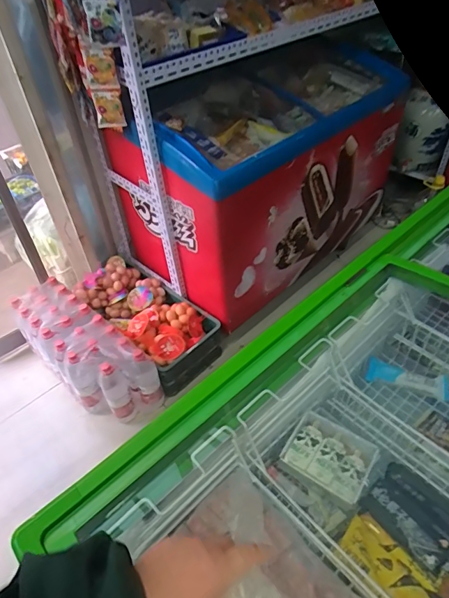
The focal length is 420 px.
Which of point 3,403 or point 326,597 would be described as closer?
point 326,597

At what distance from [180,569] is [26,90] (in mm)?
1537

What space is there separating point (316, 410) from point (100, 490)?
21.17 inches

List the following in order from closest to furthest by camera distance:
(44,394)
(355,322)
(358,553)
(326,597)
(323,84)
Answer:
(326,597)
(358,553)
(355,322)
(44,394)
(323,84)

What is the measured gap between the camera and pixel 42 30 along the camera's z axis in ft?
5.035

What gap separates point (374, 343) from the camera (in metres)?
1.087

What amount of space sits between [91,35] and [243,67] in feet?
2.741

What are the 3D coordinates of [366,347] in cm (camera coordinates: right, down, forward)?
(36.5, 12.5, 107.3)

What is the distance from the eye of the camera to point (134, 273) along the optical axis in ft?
6.160

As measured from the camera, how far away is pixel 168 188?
4.744ft

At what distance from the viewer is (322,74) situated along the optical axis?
1873 millimetres

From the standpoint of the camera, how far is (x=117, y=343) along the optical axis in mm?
1455

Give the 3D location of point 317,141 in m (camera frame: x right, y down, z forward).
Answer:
(0.337, -0.572, 1.508)

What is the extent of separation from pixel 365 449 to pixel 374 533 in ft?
0.518

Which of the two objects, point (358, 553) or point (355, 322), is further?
point (355, 322)

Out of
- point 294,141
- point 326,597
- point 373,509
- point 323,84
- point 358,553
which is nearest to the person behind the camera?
point 326,597

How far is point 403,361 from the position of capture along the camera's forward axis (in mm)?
1125

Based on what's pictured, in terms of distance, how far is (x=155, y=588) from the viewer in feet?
1.172

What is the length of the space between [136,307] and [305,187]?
2.732ft

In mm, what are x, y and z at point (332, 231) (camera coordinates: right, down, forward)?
(504, -318, 1949)

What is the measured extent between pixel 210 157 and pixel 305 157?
1.143ft

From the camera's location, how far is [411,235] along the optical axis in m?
1.054

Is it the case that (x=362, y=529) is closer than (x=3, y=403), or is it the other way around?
(x=362, y=529)
